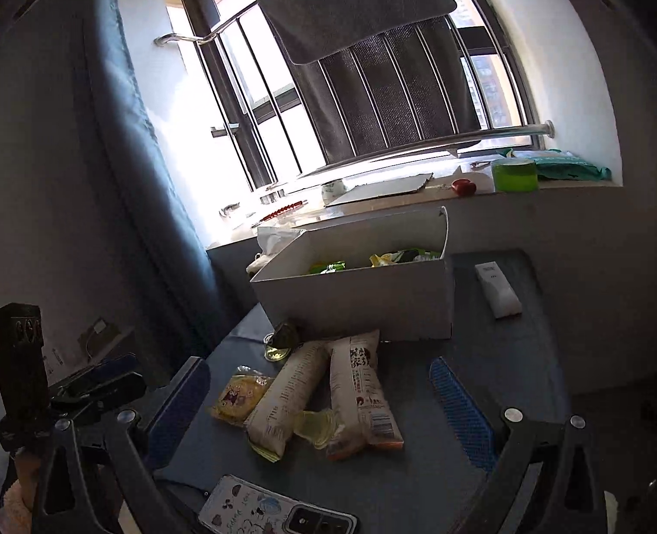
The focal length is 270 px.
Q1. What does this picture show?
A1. A robot gripper's two jaws reach over a dark table holding a box, some packaged items and a phone, in front of a window with metal bars.

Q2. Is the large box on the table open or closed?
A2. The large box is open at the top.

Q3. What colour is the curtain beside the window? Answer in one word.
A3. Blue

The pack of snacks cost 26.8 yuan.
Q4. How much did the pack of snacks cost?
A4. The pack of snacks cost 26.8 yuan.

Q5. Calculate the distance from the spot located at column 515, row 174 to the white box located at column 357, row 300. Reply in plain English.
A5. The white box located at column 357, row 300 lies at a distance from the spot located at column 515, row 174 of about 0.373 m.

